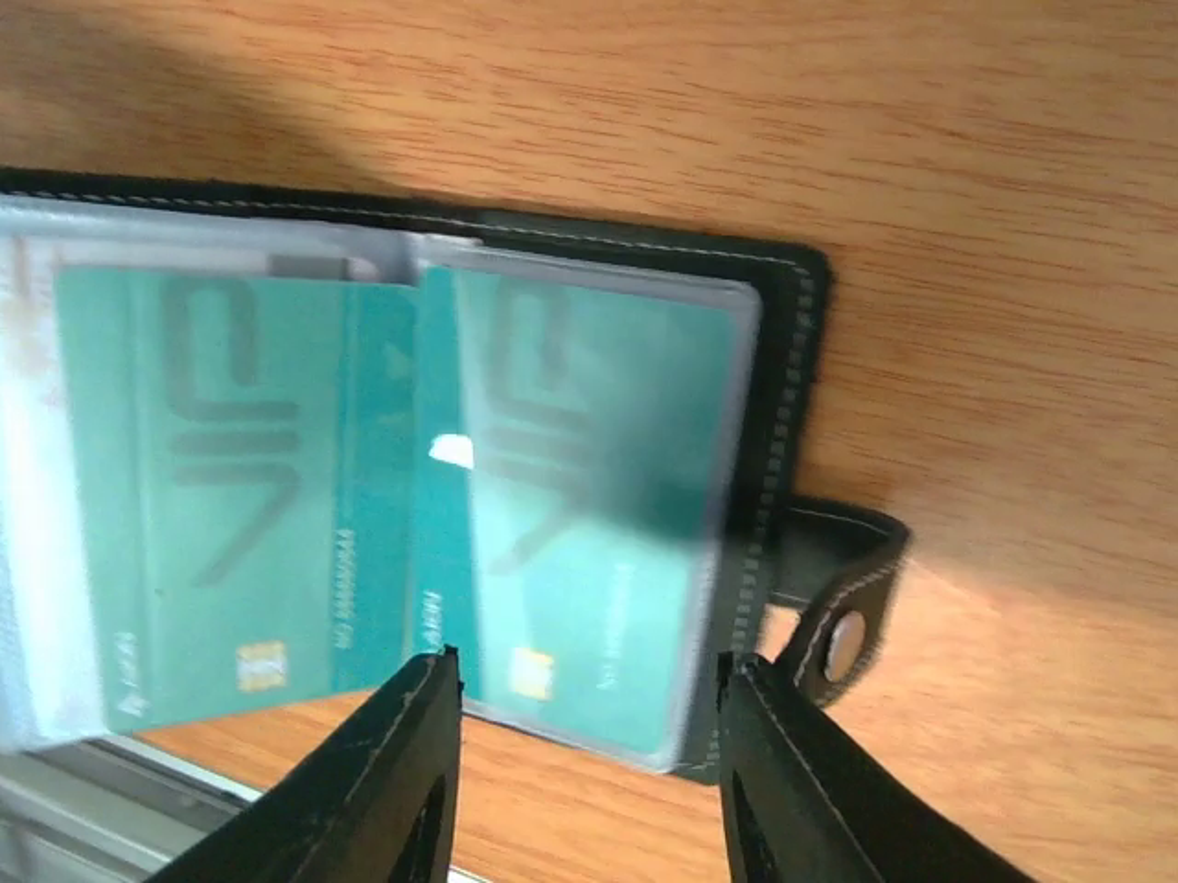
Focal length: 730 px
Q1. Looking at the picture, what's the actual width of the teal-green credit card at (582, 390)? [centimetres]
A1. ~5.6 cm

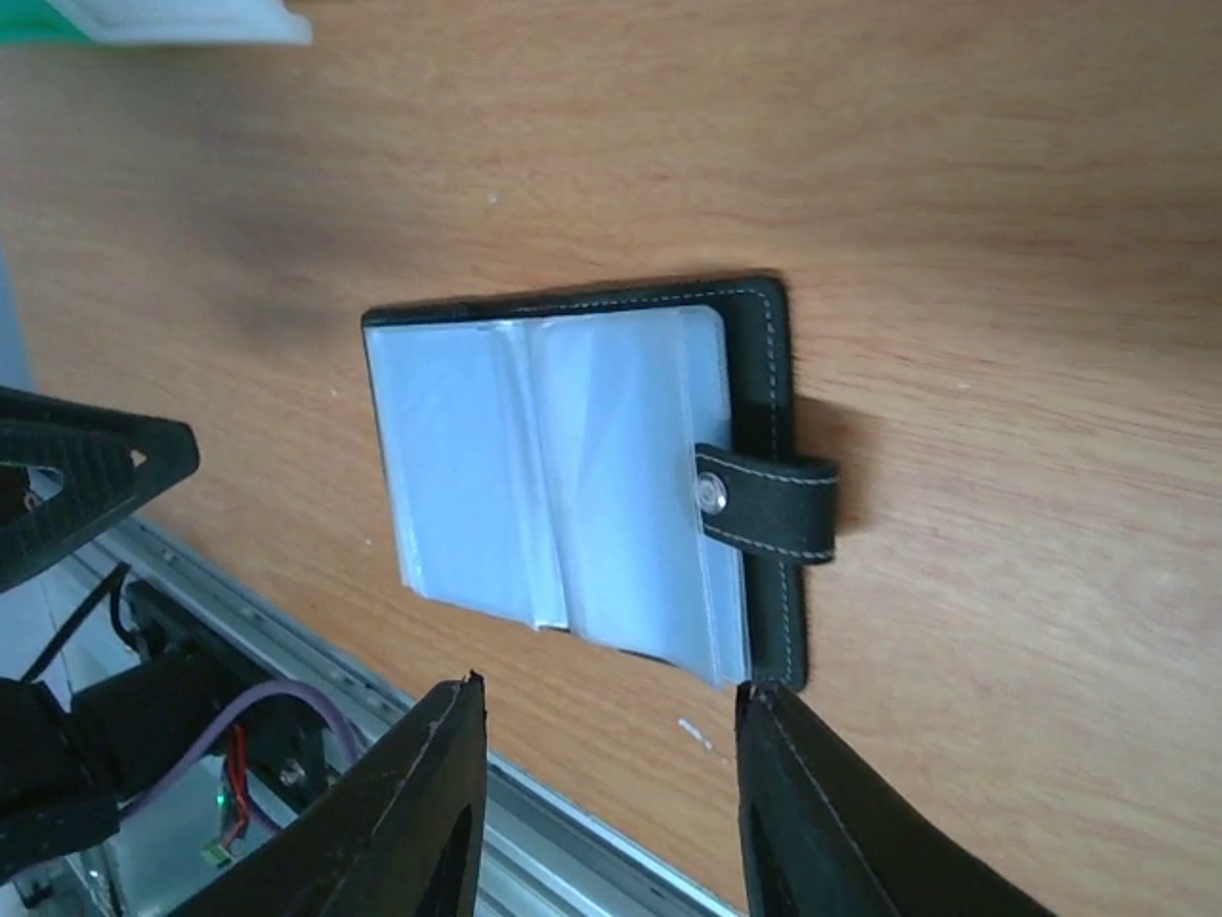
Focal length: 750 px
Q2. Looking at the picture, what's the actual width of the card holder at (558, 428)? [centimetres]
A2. ~9.9 cm

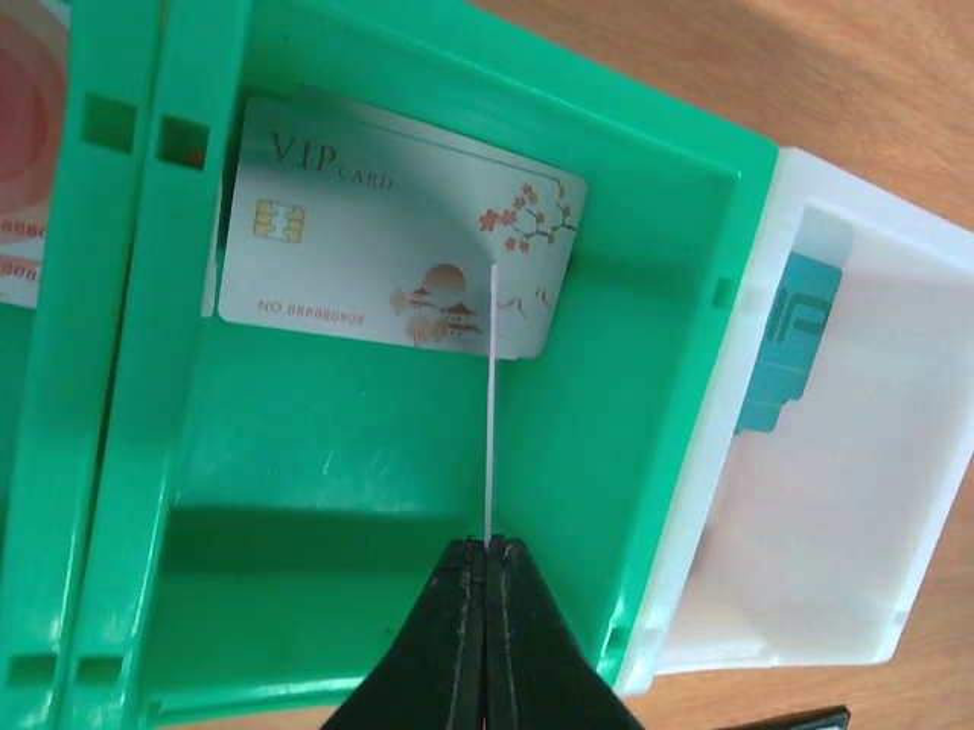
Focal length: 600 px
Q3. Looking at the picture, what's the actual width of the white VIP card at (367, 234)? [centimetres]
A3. ~5.5 cm

